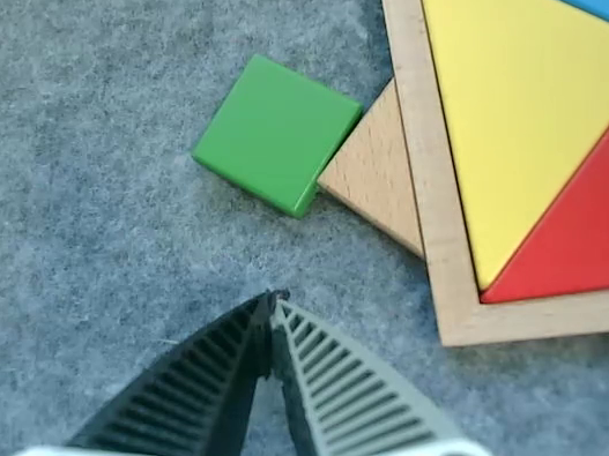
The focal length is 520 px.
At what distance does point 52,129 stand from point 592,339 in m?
0.173

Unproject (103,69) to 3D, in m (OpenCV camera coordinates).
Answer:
(-0.068, -0.054, 0.176)

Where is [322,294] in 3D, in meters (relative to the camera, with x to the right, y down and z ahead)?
(0.005, 0.019, 0.145)

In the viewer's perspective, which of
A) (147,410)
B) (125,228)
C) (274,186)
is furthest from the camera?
(125,228)

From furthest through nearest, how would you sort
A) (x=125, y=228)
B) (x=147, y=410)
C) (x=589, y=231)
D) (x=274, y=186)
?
(x=125, y=228)
(x=274, y=186)
(x=589, y=231)
(x=147, y=410)

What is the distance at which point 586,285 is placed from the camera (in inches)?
4.73

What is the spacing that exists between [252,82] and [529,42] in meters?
0.073

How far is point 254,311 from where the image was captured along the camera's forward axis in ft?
0.410

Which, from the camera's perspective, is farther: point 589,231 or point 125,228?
point 125,228

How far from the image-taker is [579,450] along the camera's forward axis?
0.125 metres

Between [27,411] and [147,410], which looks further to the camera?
[27,411]

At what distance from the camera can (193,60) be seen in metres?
0.168

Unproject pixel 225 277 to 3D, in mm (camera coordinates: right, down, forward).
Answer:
(-23, 15, 153)

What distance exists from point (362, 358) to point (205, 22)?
12.3 cm

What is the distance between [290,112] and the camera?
0.476 feet

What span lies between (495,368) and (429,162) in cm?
5.4

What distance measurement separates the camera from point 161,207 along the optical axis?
0.529 ft

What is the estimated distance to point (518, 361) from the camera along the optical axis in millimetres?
131

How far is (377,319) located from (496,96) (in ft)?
0.212

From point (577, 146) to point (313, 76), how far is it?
7.4cm

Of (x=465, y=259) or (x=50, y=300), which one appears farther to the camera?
(x=50, y=300)

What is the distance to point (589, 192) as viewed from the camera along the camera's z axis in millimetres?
123

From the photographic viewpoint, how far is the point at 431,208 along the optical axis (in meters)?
0.133
